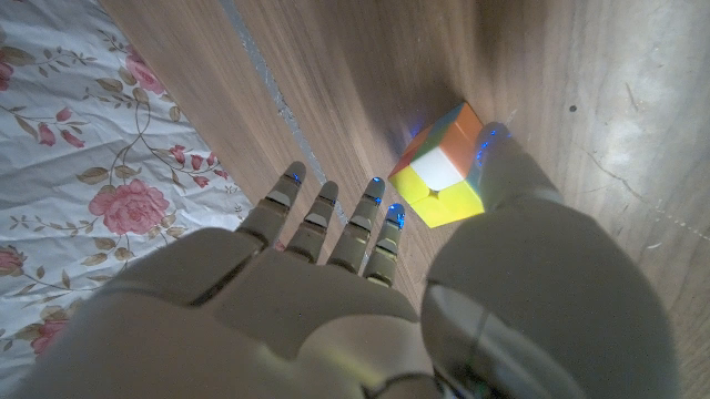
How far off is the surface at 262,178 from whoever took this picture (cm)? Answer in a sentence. The z-distance from the camera to the surface at 262,178 is 40.5 cm.
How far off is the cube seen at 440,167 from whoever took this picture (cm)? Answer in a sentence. The z-distance from the camera to the cube seen at 440,167 is 14.4 cm.
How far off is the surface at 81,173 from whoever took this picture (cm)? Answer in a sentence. The z-distance from the camera to the surface at 81,173 is 33.2 cm.
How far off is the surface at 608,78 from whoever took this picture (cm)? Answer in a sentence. The z-distance from the camera to the surface at 608,78 is 12.0 cm.
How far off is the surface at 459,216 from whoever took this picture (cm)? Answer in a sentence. The z-distance from the camera to the surface at 459,216 is 16.1 cm.
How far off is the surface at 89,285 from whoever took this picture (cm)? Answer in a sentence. The z-distance from the camera to the surface at 89,285 is 35.0 cm.
